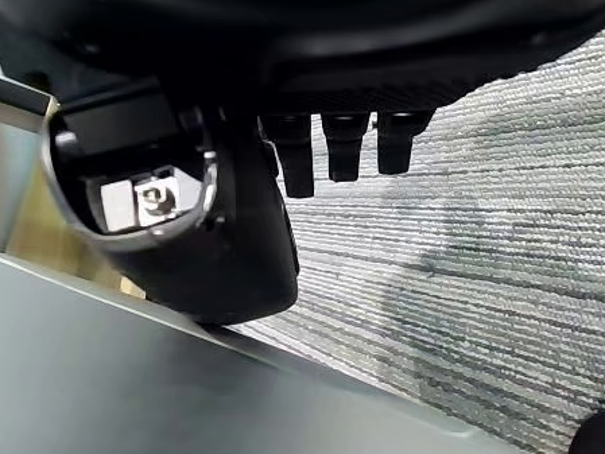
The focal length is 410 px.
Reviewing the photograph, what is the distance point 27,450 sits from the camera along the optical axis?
63mm

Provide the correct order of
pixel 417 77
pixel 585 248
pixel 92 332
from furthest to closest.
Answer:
pixel 585 248 > pixel 92 332 > pixel 417 77

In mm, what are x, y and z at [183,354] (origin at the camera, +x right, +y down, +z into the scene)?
(-27, 29, 92)

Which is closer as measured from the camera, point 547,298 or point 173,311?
point 173,311

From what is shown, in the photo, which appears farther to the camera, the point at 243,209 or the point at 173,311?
the point at 173,311

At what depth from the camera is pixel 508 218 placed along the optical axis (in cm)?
22.0

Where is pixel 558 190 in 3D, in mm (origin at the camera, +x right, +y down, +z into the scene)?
(129, -19, 206)

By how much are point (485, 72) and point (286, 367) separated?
7.9cm

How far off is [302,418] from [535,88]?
21.2 cm

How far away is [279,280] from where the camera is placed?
0.335ft

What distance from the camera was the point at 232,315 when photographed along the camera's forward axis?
4.13 inches

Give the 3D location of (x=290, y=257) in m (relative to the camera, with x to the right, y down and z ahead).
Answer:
(-0.003, 0.008, 0.105)

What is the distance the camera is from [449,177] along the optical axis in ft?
0.799

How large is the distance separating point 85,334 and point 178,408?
2.5 centimetres

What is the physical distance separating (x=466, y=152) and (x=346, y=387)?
0.180m

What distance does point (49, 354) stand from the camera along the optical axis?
78 millimetres

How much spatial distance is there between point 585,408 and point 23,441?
0.693 feet

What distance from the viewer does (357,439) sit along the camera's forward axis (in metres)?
0.089

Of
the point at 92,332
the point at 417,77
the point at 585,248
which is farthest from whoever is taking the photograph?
the point at 585,248

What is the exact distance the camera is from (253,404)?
88 millimetres

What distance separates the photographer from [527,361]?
0.204 meters

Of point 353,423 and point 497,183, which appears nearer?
point 353,423
